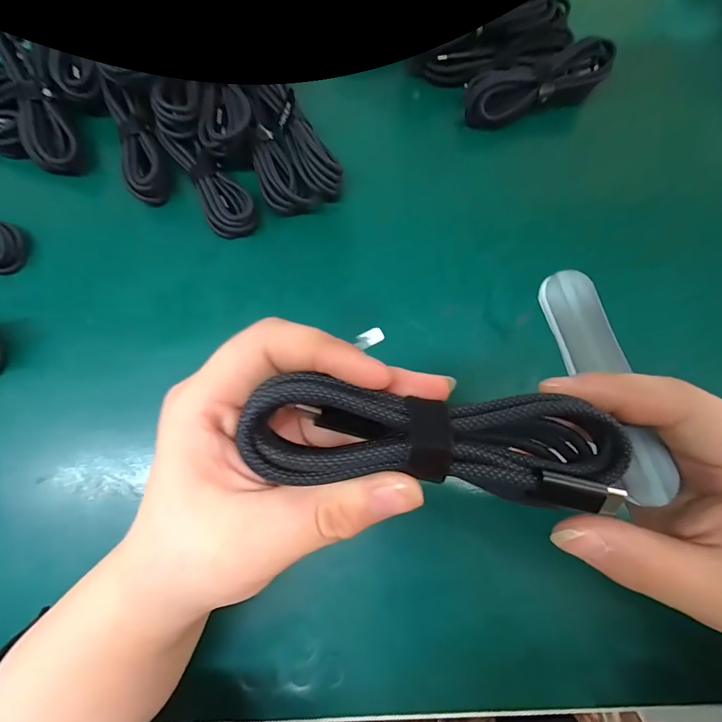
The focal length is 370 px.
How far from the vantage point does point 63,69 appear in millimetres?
272

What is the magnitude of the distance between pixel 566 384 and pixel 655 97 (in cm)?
42.2

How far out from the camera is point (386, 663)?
21.0cm

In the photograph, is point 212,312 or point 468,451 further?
point 212,312

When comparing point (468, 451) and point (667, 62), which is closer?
point (468, 451)

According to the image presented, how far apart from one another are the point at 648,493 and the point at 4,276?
390mm

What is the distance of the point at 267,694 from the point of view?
204mm

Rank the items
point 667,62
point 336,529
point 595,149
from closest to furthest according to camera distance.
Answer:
point 336,529, point 667,62, point 595,149

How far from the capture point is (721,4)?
329mm

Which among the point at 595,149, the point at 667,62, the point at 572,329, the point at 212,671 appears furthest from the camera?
the point at 595,149

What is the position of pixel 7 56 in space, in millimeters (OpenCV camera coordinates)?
(-251, -216, 262)

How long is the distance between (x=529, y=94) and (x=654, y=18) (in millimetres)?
221

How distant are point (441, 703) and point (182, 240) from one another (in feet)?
1.106

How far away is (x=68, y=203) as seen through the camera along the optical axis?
0.291 m

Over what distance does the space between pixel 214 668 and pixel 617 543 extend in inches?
8.51

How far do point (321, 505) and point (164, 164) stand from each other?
0.293 metres

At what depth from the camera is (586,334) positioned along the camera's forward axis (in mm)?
134

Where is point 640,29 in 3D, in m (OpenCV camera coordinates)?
(0.275, -0.327, 0.363)

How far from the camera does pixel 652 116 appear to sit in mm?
365

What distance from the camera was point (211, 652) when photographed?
8.09 inches

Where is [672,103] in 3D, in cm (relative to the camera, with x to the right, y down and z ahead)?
(29.5, -24.4, 34.9)

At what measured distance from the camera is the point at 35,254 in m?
0.271

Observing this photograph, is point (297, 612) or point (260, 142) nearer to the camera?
point (297, 612)
